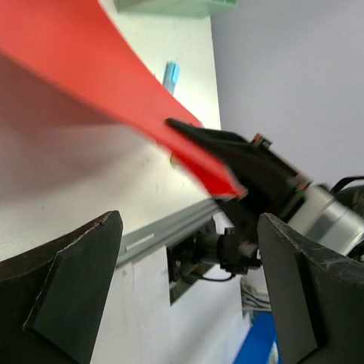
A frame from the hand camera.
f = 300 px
I'd like the distance from the camera to the surface at (104, 318). Answer in centimeters. Number only. -> 40.4
which one closer to camera, the surface at (146, 243) or the surface at (321, 311)? -> surface at (321, 311)
Say whether the surface at (331, 225) is located less than 9 centimeters from the camera that shot this. -> No
What is the distance between the camera and the surface at (23, 299)? Answer in centimeters. Number only. -> 7.2
Find the distance between the surface at (139, 347) and the camera. Answer in centimeters. Number only. -> 47.1
At what distance from the camera does the surface at (335, 152) appear? Answer in centimeters. Number only. -> 72.2
